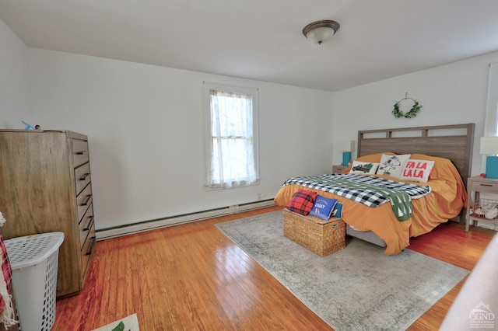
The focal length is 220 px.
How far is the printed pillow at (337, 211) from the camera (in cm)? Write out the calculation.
Opposite edges: (338, 202), (336, 217)
True span ~ 18.1 cm
Apparent span = sqrt((338 - 336)**2 + (217 - 202)**2) = 15 px
Distance from the camera = focal length * true span / apparent span = 220 * 18.1 / 15 = 265.5 cm
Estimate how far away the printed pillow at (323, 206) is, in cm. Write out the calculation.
Opposite edges: (327, 197), (319, 218)
True span ~ 24.9 cm
Apparent span = sqrt((327 - 319)**2 + (218 - 197)**2) = 22 px
Distance from the camera = focal length * true span / apparent span = 220 * 24.9 / 22 = 249.0 cm
